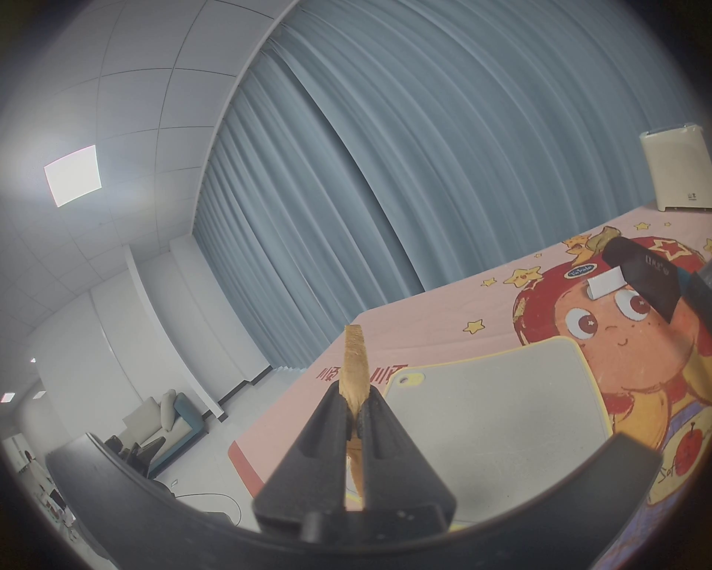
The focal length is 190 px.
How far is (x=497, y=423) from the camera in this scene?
13.0 cm

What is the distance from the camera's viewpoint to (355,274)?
1291 millimetres

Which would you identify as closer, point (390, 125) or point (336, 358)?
point (336, 358)

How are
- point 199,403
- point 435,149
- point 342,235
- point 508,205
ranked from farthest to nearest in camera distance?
1. point 199,403
2. point 342,235
3. point 435,149
4. point 508,205

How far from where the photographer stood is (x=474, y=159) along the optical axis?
2.219 feet

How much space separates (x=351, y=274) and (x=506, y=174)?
3.414 ft

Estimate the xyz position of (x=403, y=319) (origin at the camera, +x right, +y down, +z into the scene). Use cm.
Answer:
(12.0, 8.7, 47.0)

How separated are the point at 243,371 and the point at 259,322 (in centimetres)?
110.6

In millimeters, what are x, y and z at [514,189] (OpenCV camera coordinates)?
(692, -414, 636)

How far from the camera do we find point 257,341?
282.8 centimetres

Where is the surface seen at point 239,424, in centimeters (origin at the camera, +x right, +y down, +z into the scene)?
(-139.8, 167.6, 178.4)

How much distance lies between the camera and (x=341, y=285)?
1.425 m

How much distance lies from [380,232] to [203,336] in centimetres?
328.7

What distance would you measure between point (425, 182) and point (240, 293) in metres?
2.565

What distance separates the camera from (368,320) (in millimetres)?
595

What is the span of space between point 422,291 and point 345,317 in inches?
26.49

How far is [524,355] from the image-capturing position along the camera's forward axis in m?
0.173

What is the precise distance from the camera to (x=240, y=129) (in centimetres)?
125.2

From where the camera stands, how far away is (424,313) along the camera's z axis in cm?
43.4

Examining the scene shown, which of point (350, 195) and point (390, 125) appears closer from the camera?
point (390, 125)

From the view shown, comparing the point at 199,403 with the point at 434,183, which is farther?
the point at 199,403

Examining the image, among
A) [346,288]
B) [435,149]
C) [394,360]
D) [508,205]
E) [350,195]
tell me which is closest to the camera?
[394,360]

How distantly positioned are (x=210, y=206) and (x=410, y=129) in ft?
8.144
